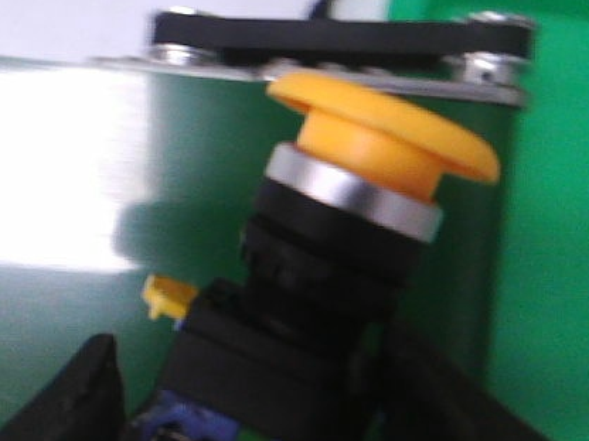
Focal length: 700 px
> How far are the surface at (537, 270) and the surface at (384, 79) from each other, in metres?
A string stretched from the surface at (537, 270) to the surface at (384, 79) would measure 0.117 metres.
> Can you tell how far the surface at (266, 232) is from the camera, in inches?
Relative to the camera, the surface at (266, 232) sits at a depth of 4.2 inches.
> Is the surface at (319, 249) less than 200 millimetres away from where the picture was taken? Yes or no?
Yes.
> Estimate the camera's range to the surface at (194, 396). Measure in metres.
The depth of the surface at (194, 396) is 0.102 metres.
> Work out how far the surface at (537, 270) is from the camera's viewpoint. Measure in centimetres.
The depth of the surface at (537, 270) is 28.1 centimetres.
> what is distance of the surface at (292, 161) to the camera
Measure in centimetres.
In camera coordinates, the surface at (292, 161) has a depth of 10.8 centimetres.
